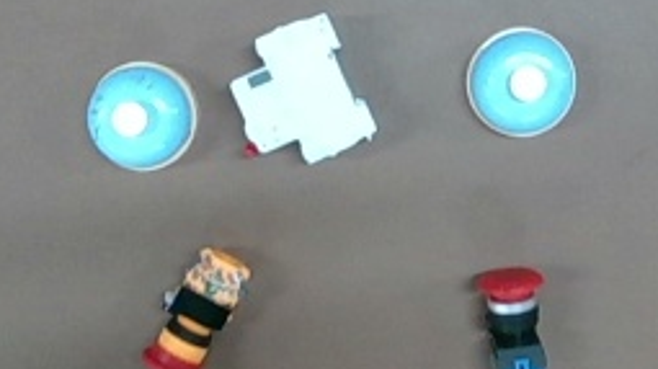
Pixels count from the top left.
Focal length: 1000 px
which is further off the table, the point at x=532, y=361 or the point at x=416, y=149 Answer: point at x=532, y=361
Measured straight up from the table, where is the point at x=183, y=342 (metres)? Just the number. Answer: 0.030
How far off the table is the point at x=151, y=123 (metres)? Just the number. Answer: 0.040
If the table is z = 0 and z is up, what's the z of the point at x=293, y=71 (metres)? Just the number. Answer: 0.034
